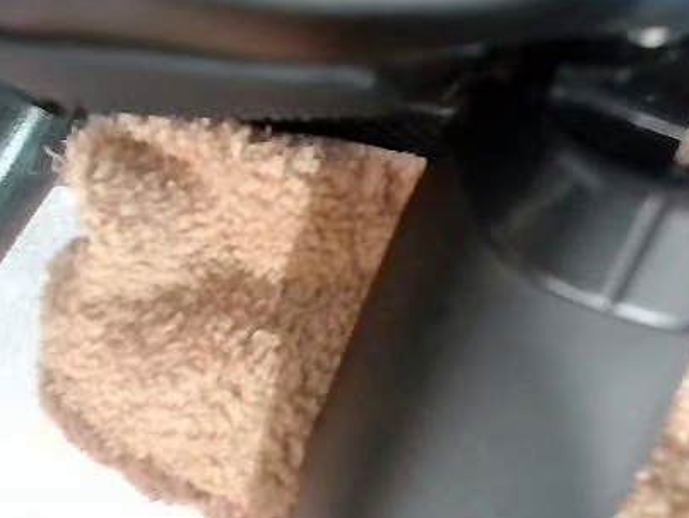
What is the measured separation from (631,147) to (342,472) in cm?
5.0

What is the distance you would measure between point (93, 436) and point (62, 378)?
11mm

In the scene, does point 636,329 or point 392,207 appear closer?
point 636,329

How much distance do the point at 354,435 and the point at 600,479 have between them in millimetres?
29

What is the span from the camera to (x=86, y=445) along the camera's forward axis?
0.083m

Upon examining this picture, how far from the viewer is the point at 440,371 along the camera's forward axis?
59 mm

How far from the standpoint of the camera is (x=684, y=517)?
0.070 meters

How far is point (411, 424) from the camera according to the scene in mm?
61

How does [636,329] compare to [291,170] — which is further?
[291,170]

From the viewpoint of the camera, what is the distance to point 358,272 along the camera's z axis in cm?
8.3

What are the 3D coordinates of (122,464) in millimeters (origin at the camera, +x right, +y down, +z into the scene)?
(-36, 34, 82)

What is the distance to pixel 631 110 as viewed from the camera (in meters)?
0.056

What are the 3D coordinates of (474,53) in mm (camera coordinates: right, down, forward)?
(14, -21, 56)

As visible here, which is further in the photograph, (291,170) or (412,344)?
(291,170)

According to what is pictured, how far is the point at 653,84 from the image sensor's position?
56mm

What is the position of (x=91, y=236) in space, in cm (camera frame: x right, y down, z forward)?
(-3.9, -0.3, 8.0)

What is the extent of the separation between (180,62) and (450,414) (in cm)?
5.2

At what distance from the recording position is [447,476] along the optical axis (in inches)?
2.34

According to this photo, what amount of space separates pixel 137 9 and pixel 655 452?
0.261 feet

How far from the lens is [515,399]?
0.190 feet
